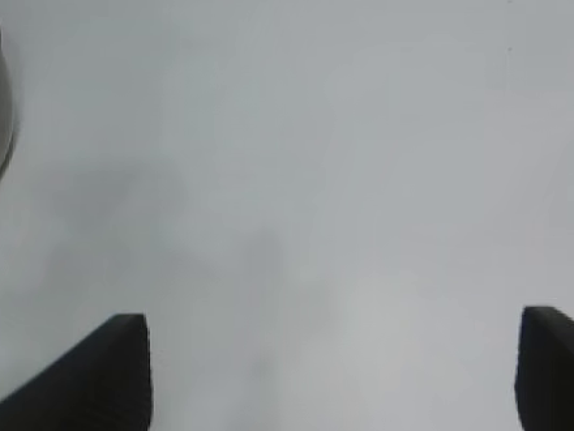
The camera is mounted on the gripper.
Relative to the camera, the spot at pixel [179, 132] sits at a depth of 453 mm.
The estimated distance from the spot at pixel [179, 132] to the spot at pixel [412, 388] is 227 mm.
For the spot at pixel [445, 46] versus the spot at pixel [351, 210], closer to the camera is the spot at pixel [351, 210].
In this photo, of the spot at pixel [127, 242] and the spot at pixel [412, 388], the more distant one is the spot at pixel [127, 242].
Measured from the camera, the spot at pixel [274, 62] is 483 mm away.
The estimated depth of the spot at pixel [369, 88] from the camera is 460 mm.
